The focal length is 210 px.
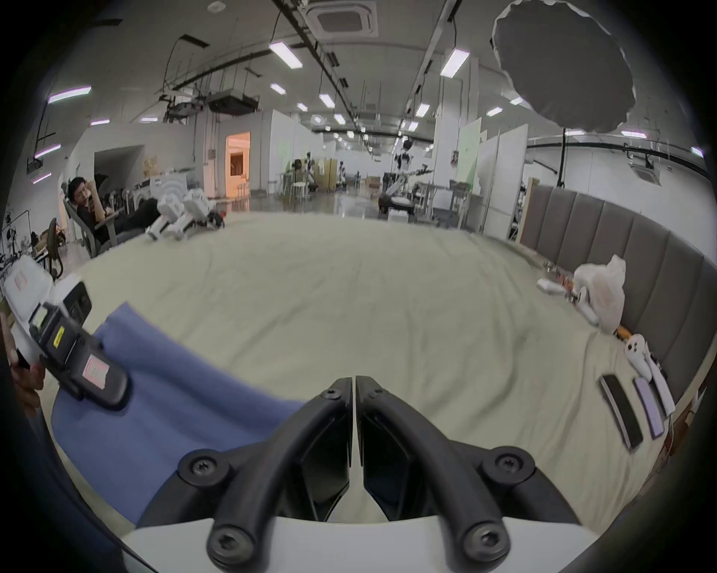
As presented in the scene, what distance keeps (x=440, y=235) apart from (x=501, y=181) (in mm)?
2662

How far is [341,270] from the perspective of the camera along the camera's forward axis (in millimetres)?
437

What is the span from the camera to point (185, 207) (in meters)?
0.62

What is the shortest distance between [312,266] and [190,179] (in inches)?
310.14

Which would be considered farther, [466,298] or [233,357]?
[466,298]

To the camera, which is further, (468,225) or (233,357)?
(468,225)

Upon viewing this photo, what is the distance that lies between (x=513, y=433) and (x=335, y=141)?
307.46 inches

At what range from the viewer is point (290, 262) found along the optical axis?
450 mm

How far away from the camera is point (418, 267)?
19.29 inches

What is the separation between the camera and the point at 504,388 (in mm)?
199

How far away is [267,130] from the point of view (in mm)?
5056

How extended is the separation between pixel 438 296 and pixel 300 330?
254 millimetres

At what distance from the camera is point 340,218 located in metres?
0.91

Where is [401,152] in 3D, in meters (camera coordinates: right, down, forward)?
(0.790, -2.515, 3.418)

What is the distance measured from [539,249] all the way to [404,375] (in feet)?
3.39

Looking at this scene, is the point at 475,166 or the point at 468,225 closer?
the point at 475,166

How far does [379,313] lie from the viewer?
0.32m

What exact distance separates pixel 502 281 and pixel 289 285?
50.2 centimetres

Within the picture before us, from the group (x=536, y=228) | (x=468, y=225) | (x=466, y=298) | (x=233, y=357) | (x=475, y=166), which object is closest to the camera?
(x=233, y=357)

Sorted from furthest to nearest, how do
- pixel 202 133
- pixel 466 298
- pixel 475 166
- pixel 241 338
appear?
1. pixel 202 133
2. pixel 475 166
3. pixel 466 298
4. pixel 241 338

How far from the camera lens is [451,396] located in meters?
0.20

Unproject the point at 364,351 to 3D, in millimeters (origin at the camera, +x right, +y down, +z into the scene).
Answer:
(6, 77, 247)

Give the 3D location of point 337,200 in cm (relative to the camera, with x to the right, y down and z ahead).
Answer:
(-56.6, -223.2, 516.7)
